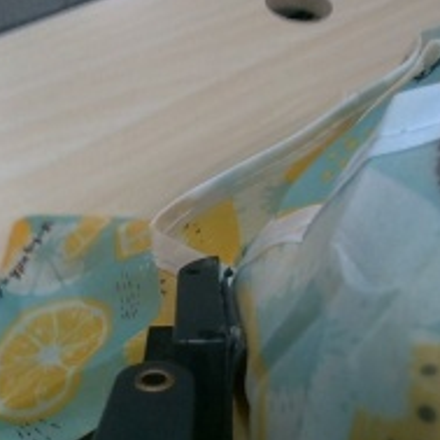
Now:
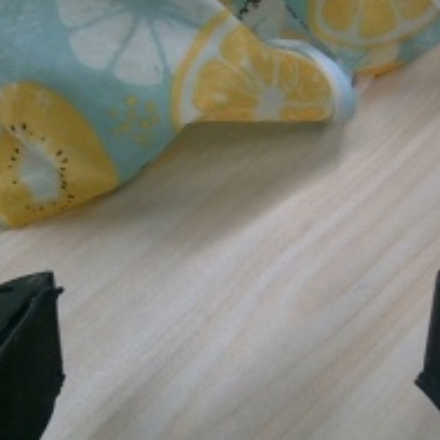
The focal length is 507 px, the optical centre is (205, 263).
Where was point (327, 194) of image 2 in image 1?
out of view
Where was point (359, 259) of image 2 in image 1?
out of view
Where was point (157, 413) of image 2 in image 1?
out of view
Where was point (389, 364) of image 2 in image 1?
out of view
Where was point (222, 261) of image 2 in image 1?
out of view
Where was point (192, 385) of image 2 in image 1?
out of view
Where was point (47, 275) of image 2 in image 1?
on the gripper
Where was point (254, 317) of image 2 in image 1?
out of view
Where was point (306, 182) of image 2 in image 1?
out of view
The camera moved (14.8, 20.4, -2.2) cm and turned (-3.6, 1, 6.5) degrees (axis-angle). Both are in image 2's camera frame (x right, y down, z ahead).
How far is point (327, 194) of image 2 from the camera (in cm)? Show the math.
Match in image 1: out of view, so can't triangulate
Depth ~ 15.7 cm
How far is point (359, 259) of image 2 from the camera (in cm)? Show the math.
Match in image 1: out of view, so can't triangulate
Depth ~ 14.6 cm
